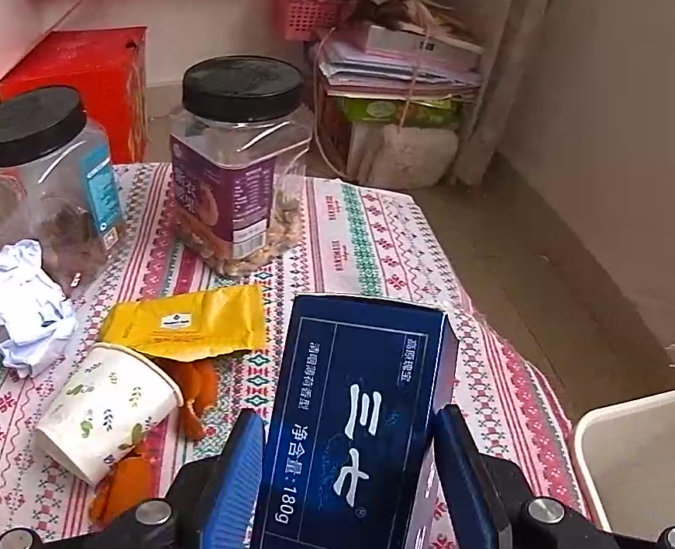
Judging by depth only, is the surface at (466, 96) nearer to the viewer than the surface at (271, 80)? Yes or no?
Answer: no
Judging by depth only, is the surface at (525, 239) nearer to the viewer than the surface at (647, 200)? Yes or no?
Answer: no
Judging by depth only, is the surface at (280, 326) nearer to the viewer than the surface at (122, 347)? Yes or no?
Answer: no
